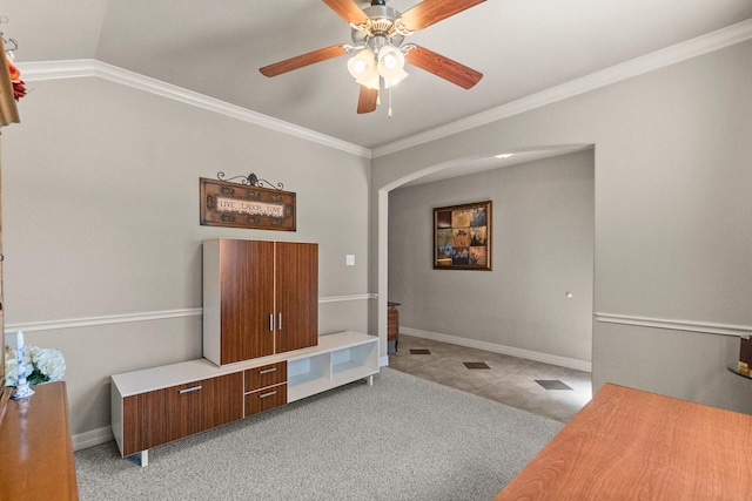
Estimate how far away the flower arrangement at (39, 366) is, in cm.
151.3
